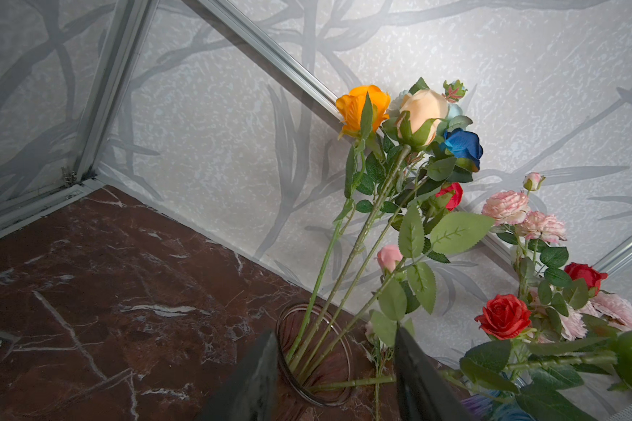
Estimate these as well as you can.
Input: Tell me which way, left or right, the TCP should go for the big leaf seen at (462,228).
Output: right
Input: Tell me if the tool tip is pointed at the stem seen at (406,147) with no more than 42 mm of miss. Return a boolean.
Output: False
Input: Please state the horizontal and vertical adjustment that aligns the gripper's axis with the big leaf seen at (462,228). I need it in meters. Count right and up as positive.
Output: (0.147, -0.059)
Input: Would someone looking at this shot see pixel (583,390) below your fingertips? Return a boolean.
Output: True
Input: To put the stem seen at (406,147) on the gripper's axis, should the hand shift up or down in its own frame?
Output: up
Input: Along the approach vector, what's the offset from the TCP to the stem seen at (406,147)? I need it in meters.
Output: 0.194
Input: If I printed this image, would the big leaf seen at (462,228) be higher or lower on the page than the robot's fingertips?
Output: Higher
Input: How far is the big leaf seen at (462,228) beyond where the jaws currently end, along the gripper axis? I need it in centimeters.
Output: 17.0
